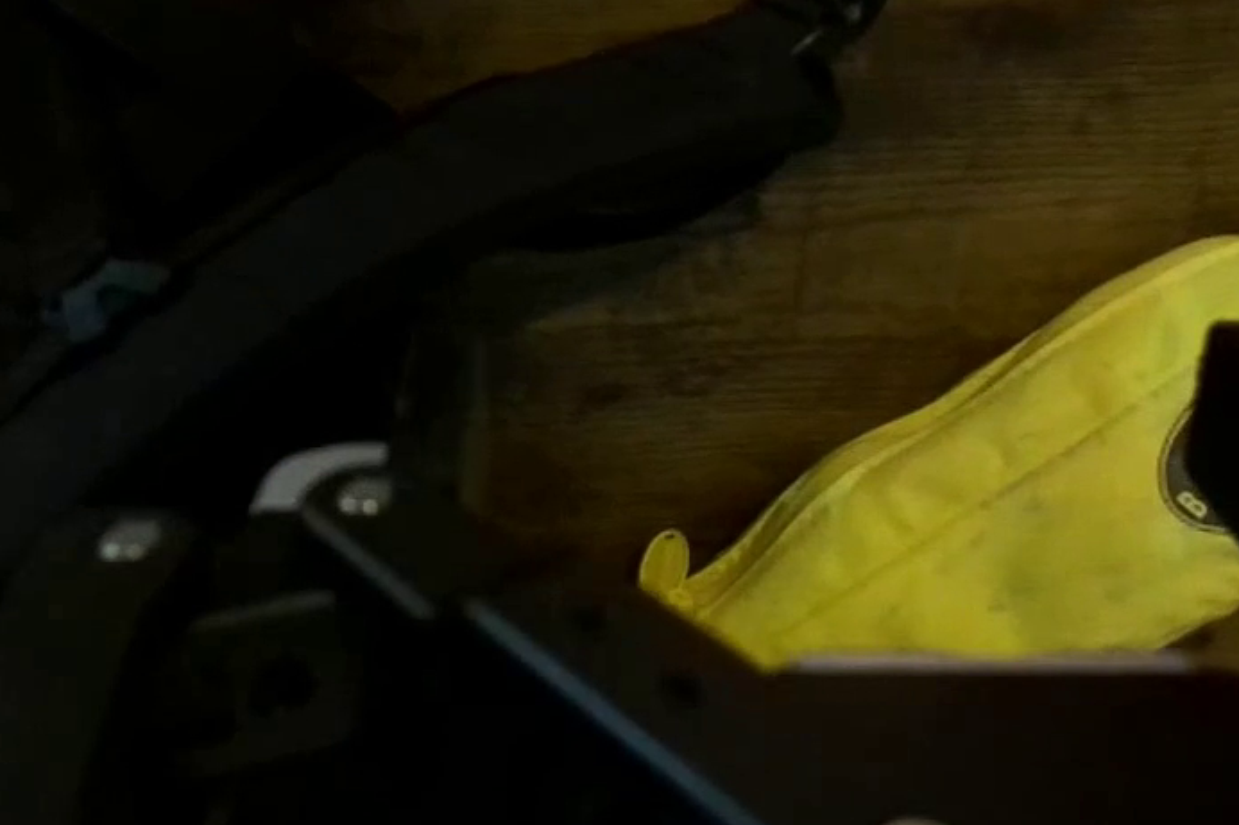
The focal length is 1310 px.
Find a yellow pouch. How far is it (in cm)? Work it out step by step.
Position in the image: (1001, 532)
Edges: (1014, 349), (1176, 637)
Size in the image = √((1176 - 1014)² + (637 - 349)²) = 330 px
True size ≈ 7.4 cm
Distance = focal length × true size / size in the image = 1310 × 7.4 / 330 = 29.4 cm
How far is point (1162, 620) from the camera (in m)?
0.30
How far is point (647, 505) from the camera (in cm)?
35.1
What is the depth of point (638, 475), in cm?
34.9
